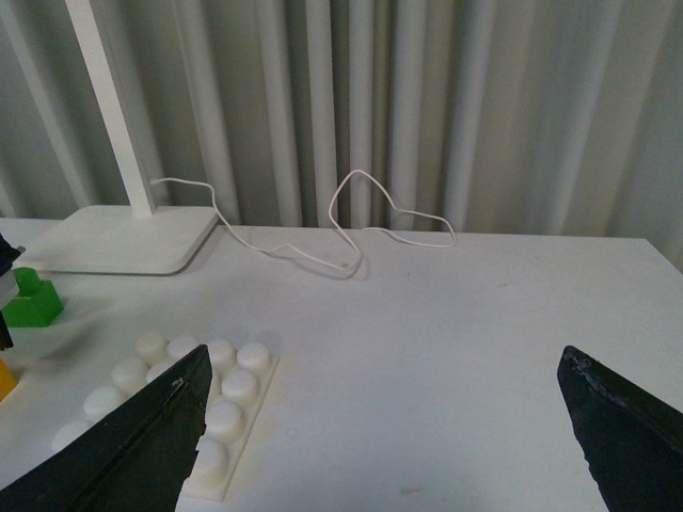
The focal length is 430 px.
**I want to point straight at the yellow block @ [8, 383]. In my camera view, up or down?**
down

**How much farther forward along the gripper's axis is the yellow block @ [8, 383] than the fingertips?**
about 17.2 centimetres

**How far is the yellow block @ [8, 383] laterally from where the fingertips are?**
left 28.3 centimetres

